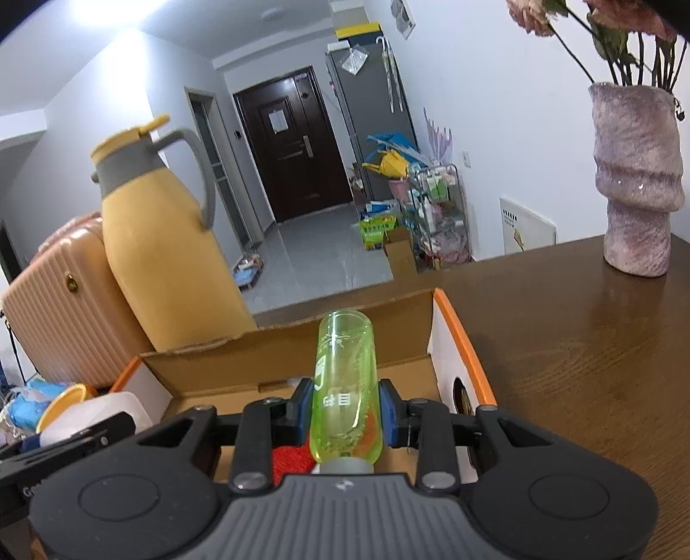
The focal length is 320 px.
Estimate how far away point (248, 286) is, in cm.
292.6
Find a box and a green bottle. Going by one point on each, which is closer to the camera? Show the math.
Box: pixel (396, 241), depth ≈ 193.8 cm
Green bottle: pixel (346, 440), depth ≈ 10.9 cm
Compare the depths: 10.9 < 193.8
Closer to the camera: green bottle
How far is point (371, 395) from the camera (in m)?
0.123
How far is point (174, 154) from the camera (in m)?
2.226
